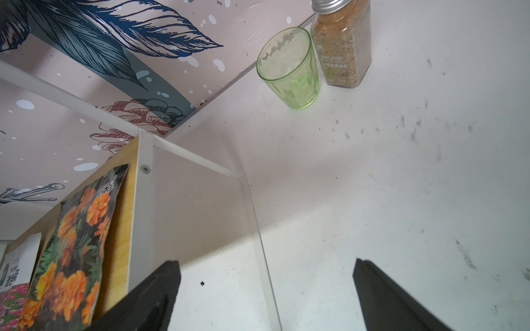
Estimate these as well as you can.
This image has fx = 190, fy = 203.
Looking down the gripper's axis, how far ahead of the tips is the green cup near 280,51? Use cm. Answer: about 23.1 centimeters
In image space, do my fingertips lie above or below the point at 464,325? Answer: above
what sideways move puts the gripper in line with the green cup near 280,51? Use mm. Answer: right 19 millimeters
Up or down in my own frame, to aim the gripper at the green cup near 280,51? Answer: up
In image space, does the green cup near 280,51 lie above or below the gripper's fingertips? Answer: above
